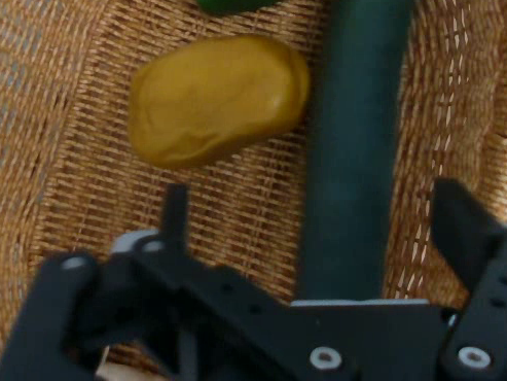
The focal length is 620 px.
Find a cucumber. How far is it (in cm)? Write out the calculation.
Location: (355, 108)
Edges: (314, 105), (396, 115)
Size in the image = sqrt((396 - 314)^2 + (115 - 105)^2) = 83 px
Actual size: about 3.8 cm
Depth = focal length * actual size / size in the image = 620 * 3.8 / 83 = 28.4 cm
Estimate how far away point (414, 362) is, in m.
0.10
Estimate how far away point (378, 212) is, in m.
0.28
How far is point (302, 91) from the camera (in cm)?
29.2
